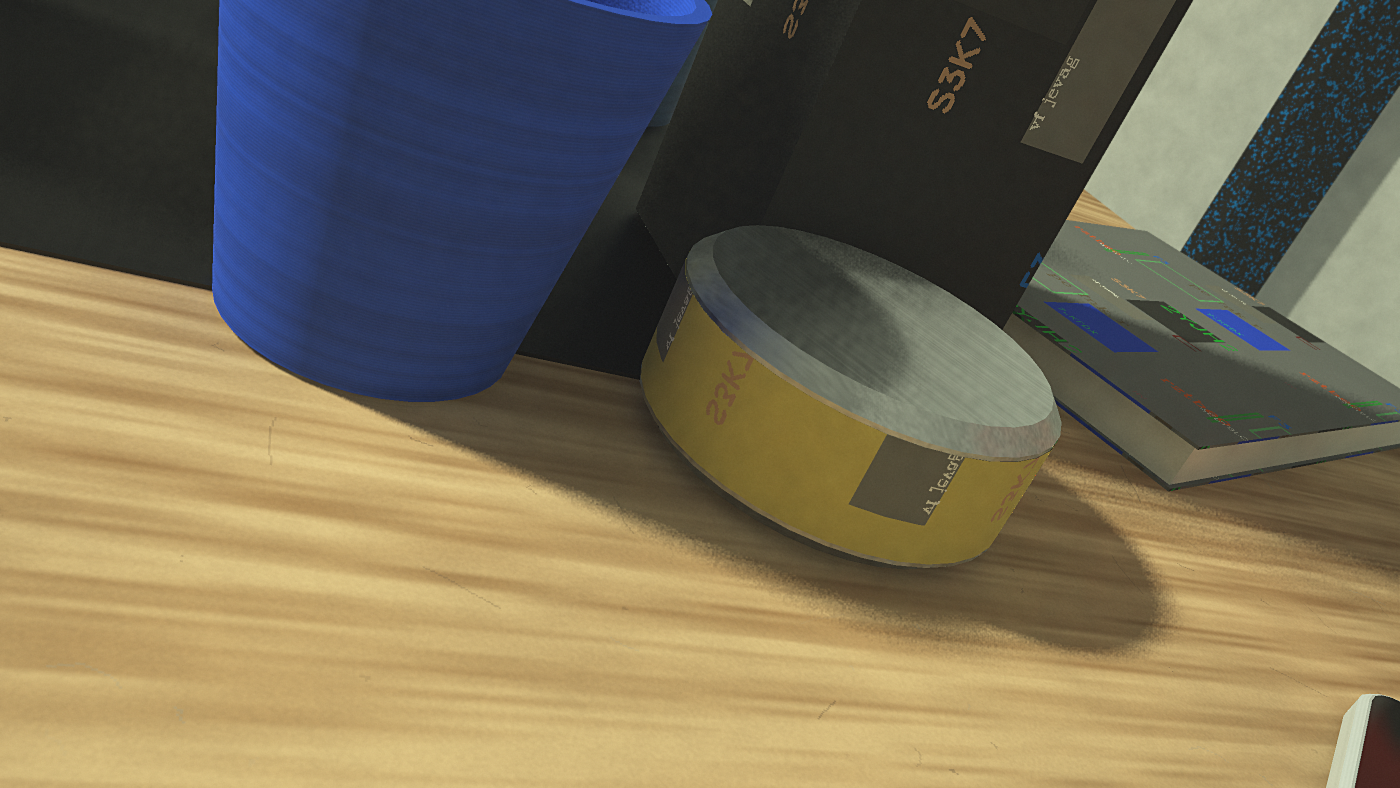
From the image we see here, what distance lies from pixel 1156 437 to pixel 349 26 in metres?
0.25

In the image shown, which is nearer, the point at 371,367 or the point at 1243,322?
the point at 371,367

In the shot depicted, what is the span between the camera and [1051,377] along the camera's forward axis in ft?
1.14

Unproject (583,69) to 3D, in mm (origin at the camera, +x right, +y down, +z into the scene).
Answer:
(-18, -49, 177)

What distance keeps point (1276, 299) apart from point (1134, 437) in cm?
241.0

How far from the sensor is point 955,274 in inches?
11.68

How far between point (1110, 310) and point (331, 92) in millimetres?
298

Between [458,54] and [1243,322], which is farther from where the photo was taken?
[1243,322]

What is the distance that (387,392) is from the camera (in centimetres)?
20.8

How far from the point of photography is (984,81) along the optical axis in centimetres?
26.8

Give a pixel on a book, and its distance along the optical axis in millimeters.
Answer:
[1190,364], 380 millimeters

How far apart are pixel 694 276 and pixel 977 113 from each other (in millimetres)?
89

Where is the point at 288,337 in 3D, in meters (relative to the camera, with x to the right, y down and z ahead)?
(-0.071, -0.010, 0.202)

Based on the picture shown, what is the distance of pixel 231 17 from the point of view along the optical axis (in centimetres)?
18.2

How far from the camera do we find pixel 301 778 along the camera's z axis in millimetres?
137

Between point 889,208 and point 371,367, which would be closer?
point 371,367

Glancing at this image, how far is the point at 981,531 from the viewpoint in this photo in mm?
228

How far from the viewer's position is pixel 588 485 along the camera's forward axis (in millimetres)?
213
